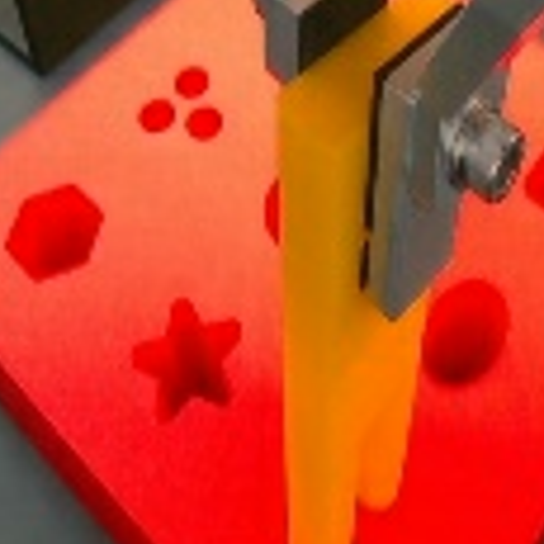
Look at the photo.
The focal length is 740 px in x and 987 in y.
### Find the real distance, not the image one, between the point at (499, 248) and the point at (215, 16).
Roughly 14.9 cm.

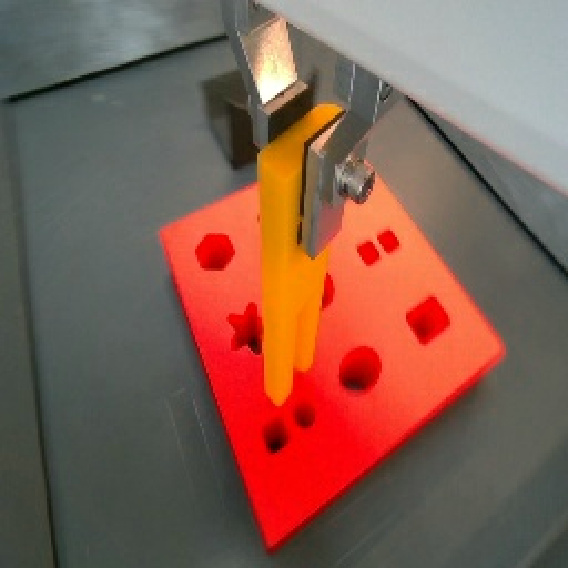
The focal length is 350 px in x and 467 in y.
### Find the real distance, not the image one, between the point at (411, 116) and the point at (305, 291).
Roughly 41.6 cm.

